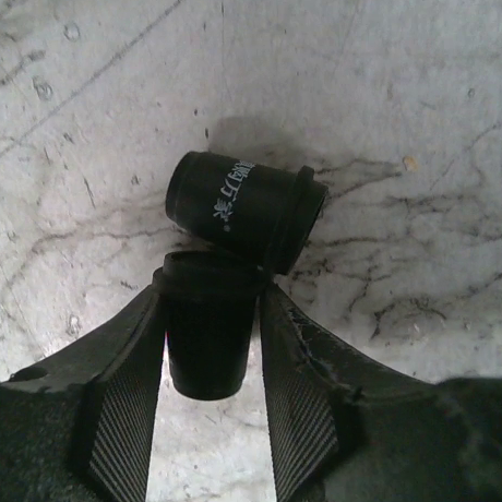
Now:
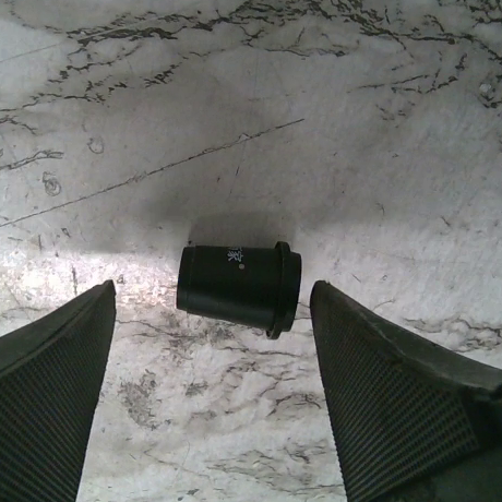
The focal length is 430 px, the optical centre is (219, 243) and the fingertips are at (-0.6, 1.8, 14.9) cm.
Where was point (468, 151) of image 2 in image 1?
out of view
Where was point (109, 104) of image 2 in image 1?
out of view
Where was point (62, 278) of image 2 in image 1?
[77, 193]
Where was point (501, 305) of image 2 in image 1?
out of view
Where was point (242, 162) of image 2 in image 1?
out of view
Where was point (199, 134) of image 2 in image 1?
out of view
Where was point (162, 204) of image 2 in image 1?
[153, 76]
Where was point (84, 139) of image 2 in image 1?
[59, 29]
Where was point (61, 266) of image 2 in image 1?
[73, 179]
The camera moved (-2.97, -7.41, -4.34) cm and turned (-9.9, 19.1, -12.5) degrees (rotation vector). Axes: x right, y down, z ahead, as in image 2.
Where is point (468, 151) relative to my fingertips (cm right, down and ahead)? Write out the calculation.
In image 1: out of view, so can't triangulate
Depth ≈ 17.0 cm
Right of the camera ≈ 10.0 cm
Down from the camera ≈ -3.7 cm
Offset = (right, down, depth) - fingertips = (10.0, -3.7, 17.0) - (-0.6, 1.8, 14.9) = (10.6, -5.5, 2.1) cm
Between the fingers? no
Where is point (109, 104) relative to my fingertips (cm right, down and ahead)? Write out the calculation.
In image 1: out of view, so can't triangulate
Depth ≈ 14.8 cm
Right of the camera = (x - centre x) × depth / focal length = (109 - 219) × 14.8 / 430 = -3.8 cm
Down from the camera = (y - centre y) × depth / focal length = (104 - 243) × 14.8 / 430 = -4.8 cm
Offset = (right, down, depth) - fingertips = (-3.8, -4.8, 14.8) - (-0.6, 1.8, 14.9) = (-3.2, -6.6, -0.1) cm
Between the fingers? no
